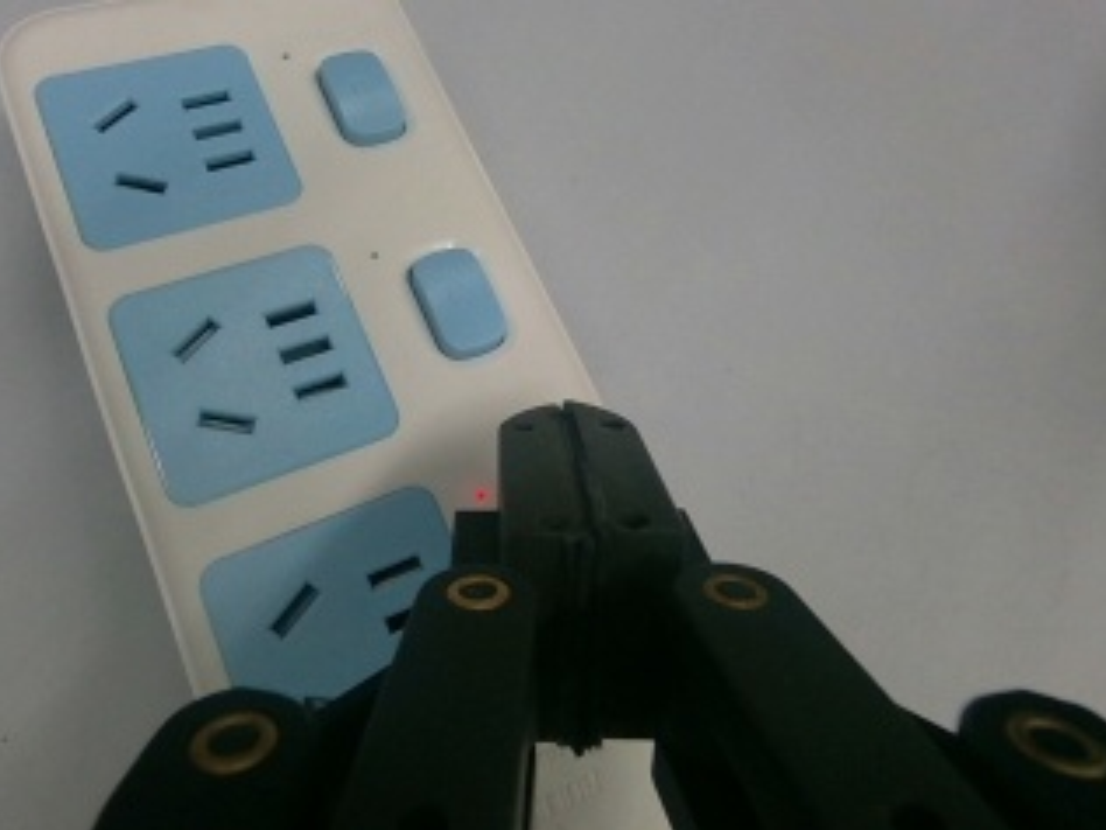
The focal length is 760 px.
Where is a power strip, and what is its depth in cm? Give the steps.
Position in the image: (323, 337)
Edges: (97, 386), (518, 245)
Span in pixels = √((518 − 97)² + (386 − 245)²) = 444 px
Actual span ≈ 7.0 cm
Depth = focal length × actual span / span in pixels = 760 × 7.0 / 444 = 12.0 cm
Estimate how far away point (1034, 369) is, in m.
0.178
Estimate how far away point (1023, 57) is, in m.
0.212
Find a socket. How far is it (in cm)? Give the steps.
Position in the image: (162, 131)
Edges: (61, 168), (271, 115)
Span in pixels = √((271 − 61)² + (168 − 115)²) = 217 px
Actual span ≈ 3.4 cm
Depth = focal length × actual span / span in pixels = 760 × 3.4 / 217 = 11.9 cm
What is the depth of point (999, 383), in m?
0.174
